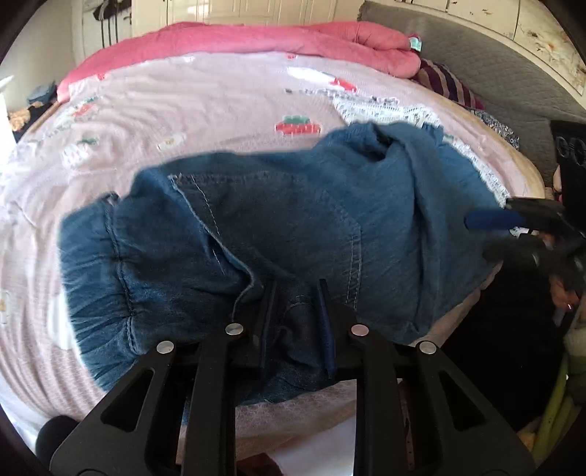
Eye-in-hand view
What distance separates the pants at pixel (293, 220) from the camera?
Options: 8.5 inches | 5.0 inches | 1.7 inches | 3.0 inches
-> 5.0 inches
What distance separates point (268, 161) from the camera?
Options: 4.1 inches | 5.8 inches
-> 5.8 inches
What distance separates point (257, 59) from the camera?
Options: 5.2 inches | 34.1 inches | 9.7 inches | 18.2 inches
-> 18.2 inches
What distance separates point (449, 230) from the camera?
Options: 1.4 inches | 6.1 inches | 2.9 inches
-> 6.1 inches
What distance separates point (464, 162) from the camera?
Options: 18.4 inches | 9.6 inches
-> 9.6 inches
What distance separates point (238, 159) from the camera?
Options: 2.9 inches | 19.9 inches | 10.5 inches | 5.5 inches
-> 5.5 inches
